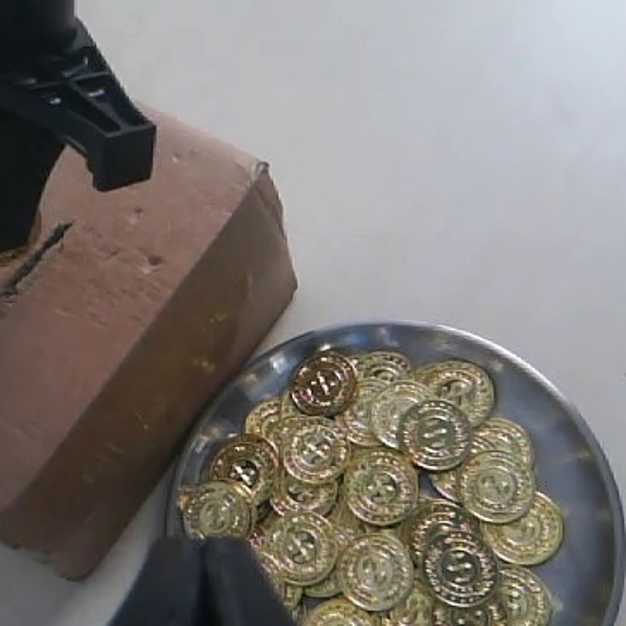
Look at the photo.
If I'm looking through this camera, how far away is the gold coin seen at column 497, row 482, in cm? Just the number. 38.9
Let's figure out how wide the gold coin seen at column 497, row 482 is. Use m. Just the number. 0.032
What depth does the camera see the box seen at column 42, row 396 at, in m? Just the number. 0.351
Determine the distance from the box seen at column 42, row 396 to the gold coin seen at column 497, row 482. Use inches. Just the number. 8.2
